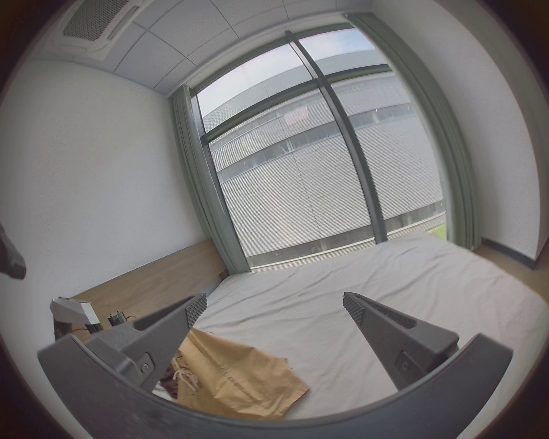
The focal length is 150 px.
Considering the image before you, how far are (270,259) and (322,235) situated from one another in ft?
1.967

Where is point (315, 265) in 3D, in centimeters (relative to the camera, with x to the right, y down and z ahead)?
(34.7, 38.1, 119.1)

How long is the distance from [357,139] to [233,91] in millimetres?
1556

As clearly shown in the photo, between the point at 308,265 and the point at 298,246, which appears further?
the point at 298,246

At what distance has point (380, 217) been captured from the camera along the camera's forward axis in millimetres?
1098

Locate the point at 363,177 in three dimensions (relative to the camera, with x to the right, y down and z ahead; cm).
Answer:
(76.9, -36.3, 113.7)

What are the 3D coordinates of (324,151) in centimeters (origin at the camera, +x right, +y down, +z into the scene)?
(46.9, -64.8, 128.0)

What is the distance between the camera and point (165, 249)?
3.653 feet

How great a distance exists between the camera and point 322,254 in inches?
55.08

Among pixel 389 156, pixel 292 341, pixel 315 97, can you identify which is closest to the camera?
pixel 292 341

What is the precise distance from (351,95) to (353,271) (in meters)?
1.537

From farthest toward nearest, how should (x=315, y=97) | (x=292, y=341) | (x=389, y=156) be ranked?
(x=315, y=97)
(x=389, y=156)
(x=292, y=341)

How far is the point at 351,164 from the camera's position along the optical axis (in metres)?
1.232

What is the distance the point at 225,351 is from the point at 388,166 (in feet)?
5.240

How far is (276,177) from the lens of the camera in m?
1.444

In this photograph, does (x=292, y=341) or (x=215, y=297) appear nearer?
(x=292, y=341)

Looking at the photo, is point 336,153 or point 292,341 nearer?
point 292,341

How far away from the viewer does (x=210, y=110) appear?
157.6 cm

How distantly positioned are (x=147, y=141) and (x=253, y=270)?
181.6cm

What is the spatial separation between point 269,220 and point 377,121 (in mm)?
1416

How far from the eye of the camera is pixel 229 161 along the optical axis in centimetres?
157.1

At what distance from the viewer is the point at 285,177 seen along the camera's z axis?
141.7 centimetres

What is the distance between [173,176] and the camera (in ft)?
4.574
